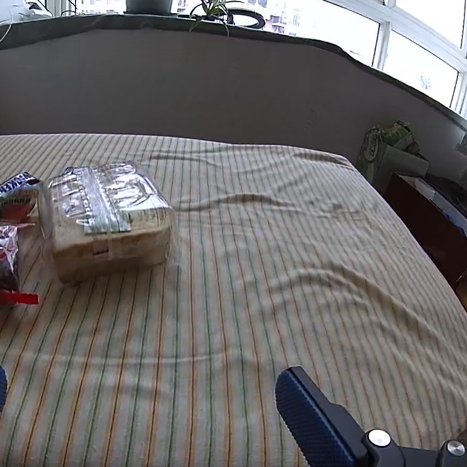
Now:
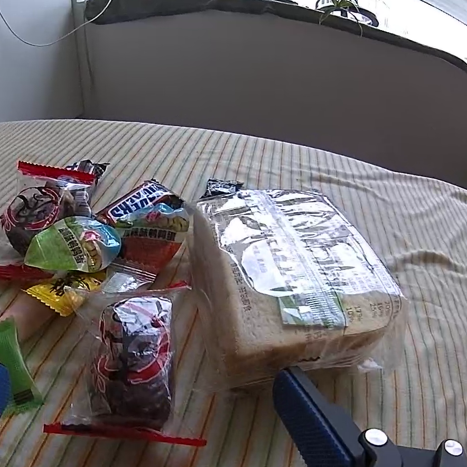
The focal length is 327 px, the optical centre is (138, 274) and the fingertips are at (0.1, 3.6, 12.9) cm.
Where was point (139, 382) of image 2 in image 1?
out of view
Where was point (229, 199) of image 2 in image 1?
[66, 175]
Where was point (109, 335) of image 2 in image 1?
out of view
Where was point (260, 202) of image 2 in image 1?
[84, 173]
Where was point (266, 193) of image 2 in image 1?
[92, 168]
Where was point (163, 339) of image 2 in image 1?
[10, 243]
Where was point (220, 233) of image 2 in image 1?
[53, 193]
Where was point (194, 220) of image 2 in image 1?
[41, 189]
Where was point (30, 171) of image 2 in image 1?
out of view
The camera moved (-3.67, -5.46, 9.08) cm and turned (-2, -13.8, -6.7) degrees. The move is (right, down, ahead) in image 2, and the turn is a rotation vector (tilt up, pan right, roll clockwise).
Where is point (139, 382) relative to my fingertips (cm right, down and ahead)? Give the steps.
Match in image 1: out of view, so can't triangulate
Estimated depth ≈ 9.8 cm
Right of the camera ≈ 0.0 cm
Down from the camera ≈ 3.4 cm
Offset = (right, down, depth) − fingertips = (0.0, 3.4, 9.8) − (0.1, 3.6, 12.9) = (-0.1, -0.2, -3.1) cm
Is that point where the fingertips would close? maybe
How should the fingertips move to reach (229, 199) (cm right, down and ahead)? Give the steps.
Match in image 1: (66, 175)
Lens distortion: too large to triangulate
Estimated depth ≈ 17.2 cm
Right of the camera ≈ 5.0 cm
Down from the camera ≈ -4.1 cm
Offset = (right, down, depth) − fingertips = (5.0, -4.1, 17.2) − (0.1, 3.6, 12.9) = (4.9, -7.7, 4.3) cm
Is that point where the fingertips would close? no
